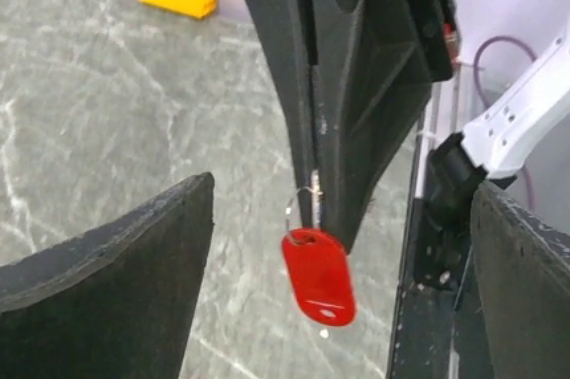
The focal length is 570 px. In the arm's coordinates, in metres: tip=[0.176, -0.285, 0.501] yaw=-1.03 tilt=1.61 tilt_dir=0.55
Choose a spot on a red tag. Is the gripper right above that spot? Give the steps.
Red tag: pixel (320, 281)
Spot straight below the gripper: (307, 291)
Offset right in the image ≈ 0.003 m
Offset up in the image ≈ 0.002 m
Image right, in the arm's axes = (cos(yaw), sin(yaw)) = (cos(-1.03), sin(-1.03)) = (0.515, -0.857)
Image up, in the arm's axes = (-sin(yaw), cos(yaw)) = (0.857, 0.515)
Move = offset right × image right + offset up × image up = 0.003 × (0.515, -0.857) + 0.002 × (0.857, 0.515) = (0.003, -0.002) m
New position = tip + move = (0.176, -0.285) + (0.003, -0.002) = (0.179, -0.287) m
Distance to move = √(0.003² + (-0.002)²) = 0.004 m
Lined up (within 0.02 m)? 0.004 < 0.02, so yes
